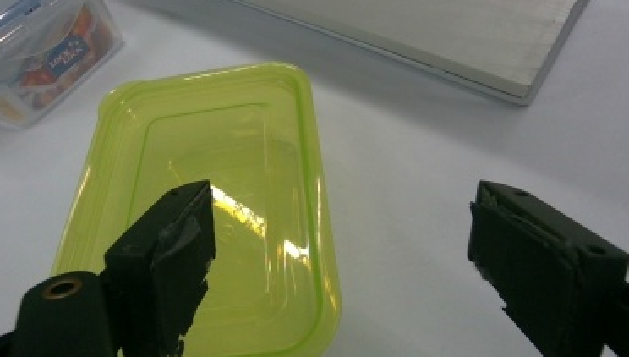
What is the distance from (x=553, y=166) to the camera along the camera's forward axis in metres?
0.203

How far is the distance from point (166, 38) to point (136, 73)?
4.5 cm

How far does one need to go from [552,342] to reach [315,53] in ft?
0.807

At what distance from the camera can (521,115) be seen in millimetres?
224

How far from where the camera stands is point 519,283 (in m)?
0.079

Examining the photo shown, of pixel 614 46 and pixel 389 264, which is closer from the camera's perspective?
pixel 389 264

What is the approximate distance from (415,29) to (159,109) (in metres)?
0.179

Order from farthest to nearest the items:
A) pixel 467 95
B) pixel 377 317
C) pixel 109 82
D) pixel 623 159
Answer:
1. pixel 109 82
2. pixel 467 95
3. pixel 623 159
4. pixel 377 317

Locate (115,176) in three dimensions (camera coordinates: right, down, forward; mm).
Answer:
(-91, -1, 167)

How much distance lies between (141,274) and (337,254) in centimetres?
13.3

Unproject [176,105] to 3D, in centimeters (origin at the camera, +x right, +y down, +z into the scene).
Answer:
(-7.2, -3.8, 19.0)

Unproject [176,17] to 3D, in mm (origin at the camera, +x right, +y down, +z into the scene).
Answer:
(-122, -142, 323)

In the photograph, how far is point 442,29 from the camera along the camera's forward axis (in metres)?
0.254

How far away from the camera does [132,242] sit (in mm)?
68

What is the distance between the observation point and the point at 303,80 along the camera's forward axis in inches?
7.34

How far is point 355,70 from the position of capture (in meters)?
0.262

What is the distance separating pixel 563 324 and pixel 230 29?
304 mm

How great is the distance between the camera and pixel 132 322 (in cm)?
6.6

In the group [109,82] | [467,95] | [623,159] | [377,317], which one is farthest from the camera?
[109,82]

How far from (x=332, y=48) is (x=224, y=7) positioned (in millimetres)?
116

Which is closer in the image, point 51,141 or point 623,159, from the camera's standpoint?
point 623,159

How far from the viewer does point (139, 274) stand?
0.212ft

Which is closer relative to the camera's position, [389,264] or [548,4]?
[389,264]
